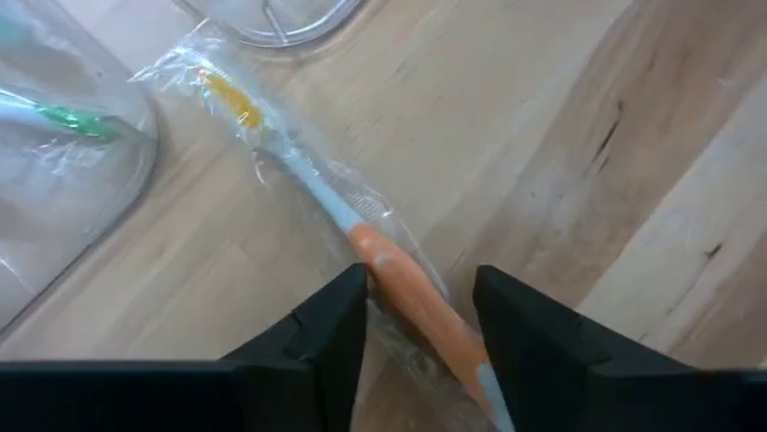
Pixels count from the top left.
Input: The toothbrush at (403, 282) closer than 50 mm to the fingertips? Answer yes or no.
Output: yes
